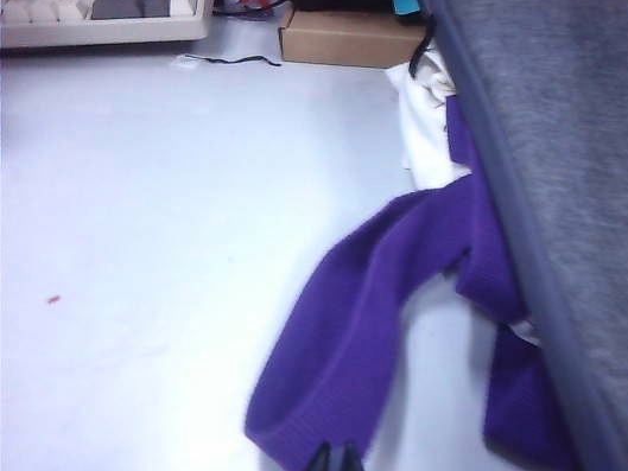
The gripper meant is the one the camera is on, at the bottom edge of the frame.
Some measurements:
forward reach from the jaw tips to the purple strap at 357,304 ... 0.11 m.
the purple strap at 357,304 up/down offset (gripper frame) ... Down 0.06 m.
